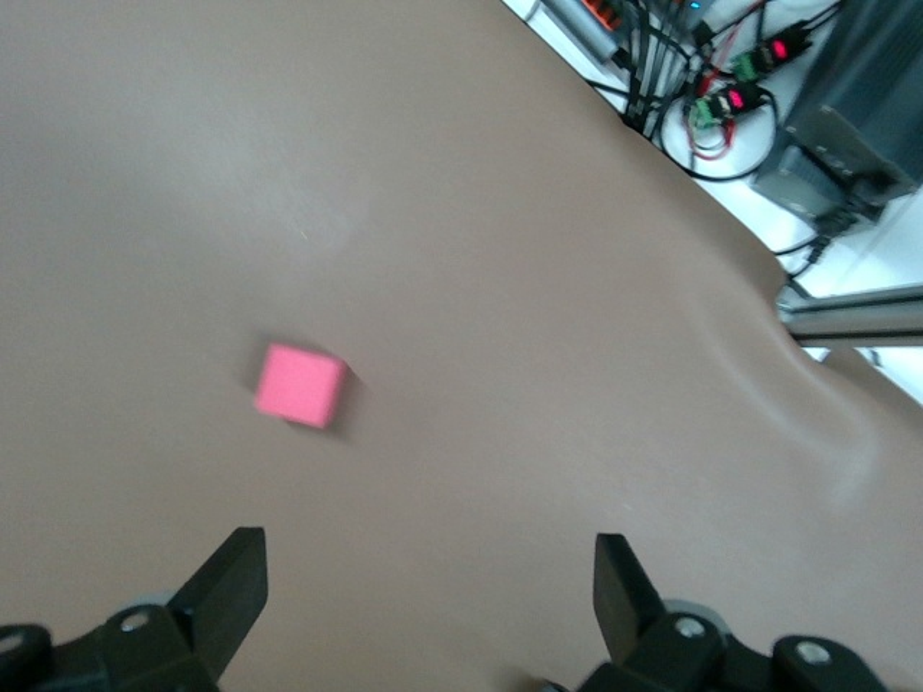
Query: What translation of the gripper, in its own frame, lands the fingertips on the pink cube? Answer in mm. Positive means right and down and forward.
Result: -139, -3, 336
